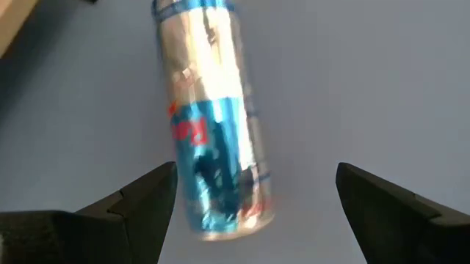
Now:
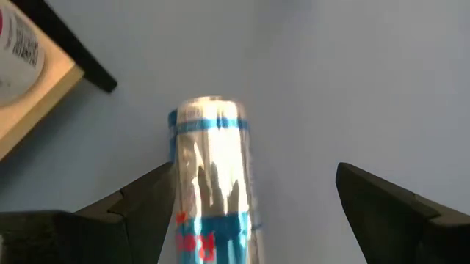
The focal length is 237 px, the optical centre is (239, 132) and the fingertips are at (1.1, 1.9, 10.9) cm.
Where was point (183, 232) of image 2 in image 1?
[176, 120]
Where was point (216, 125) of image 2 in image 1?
[201, 6]
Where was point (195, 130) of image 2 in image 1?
[179, 12]
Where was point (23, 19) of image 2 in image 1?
out of view
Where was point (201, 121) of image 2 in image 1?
[183, 2]
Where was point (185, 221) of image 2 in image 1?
[177, 110]
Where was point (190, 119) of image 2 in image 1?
[172, 2]
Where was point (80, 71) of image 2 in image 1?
out of view
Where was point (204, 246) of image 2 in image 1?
[197, 130]
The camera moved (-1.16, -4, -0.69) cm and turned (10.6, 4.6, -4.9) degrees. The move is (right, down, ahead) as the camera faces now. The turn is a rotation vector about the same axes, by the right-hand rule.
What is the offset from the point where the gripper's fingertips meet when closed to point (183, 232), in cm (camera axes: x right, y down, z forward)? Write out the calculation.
Same point in image 1: (176, 120)
Lens distortion: small
Corrected for the turn = (176, 120) rotated by (-10.6, -4.6, 4.9) degrees = (154, 158)
Disparity in y = 158 - 232 = -74 px
Pixels from centre = 158 - 132 = 26 px
Depth = (focal length * move down - pixels from centre * move ahead) / disparity = (237 * (-4) - 26 * (-0.69)) / (-74) = (-948 - (-17.94)) / (-74) = -930.06 / (-74) = 12.6 cm
Right of the camera = (x - centre x) * depth / focal length = (183 - 239) * 12.6 / 237 = -3.0 cm
Down from the camera = (y - centre y) * depth / focal length = (232 - 132) * 12.6 / 237 = 5.3 cm
Offset = (right, down, depth) - fingertips = (-3.0, 5.3, 12.6) - (1.1, 1.9, 10.9) = (-4.1, 3.4, 1.7) cm
Would the fingertips close on that exact spot? no
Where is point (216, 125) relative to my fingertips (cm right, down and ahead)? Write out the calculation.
Same point in image 1: (201, 6)
Lens distortion: small
Corrected for the turn = (201, 6) rotated by (-10.6, -4.6, 4.9) degrees = (193, 53)
Disparity in y = 53 - 125 = -72 px
Pixels from centre = 53 - 132 = -79 px
Depth = (focal length * move down - pixels from centre * move ahead) / disparity = (237 * (-4) - (-79) * (-0.69)) / (-72) = (-948 - 54.51) / (-72) = -1002.51 / (-72) = 13.9 cm
Right of the camera = (x - centre x) * depth / focal length = (216 - 239) * 13.9 / 237 = -1.3 cm
Down from the camera = (y - centre y) * depth / focal length = (125 - 132) * 13.9 / 237 = -0.4 cm
Offset = (right, down, depth) - fingertips = (-1.3, -0.4, 13.9) - (1.1, 1.9, 10.9) = (-2.4, -2.3, 3.0) cm
Would the fingertips close on that exact spot? no
